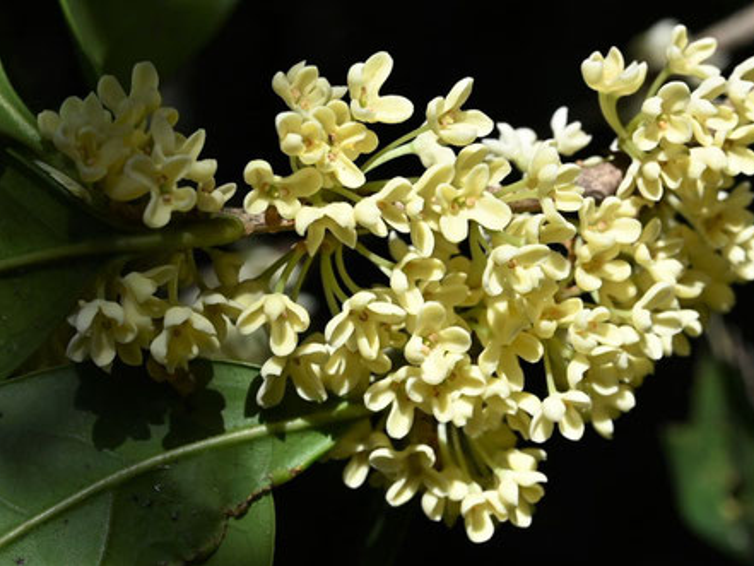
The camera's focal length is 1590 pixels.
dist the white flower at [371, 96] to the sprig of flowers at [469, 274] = 2 cm
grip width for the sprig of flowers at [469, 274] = 5 cm
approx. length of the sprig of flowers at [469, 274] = 7 cm
